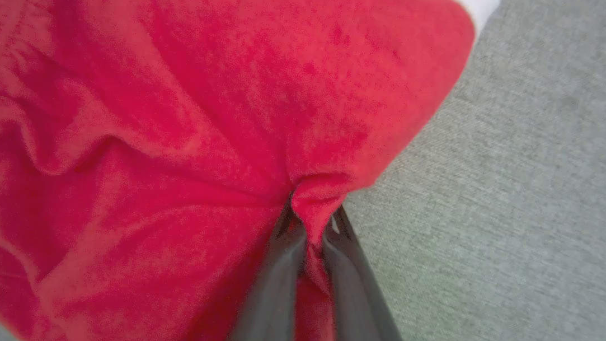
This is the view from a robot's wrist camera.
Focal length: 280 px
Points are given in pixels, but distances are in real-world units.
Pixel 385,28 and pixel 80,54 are eleven centimetres apart.
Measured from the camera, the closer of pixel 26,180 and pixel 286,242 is pixel 286,242.
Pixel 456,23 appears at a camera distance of ten centimetres.
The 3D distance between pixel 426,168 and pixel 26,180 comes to fifteen centimetres.
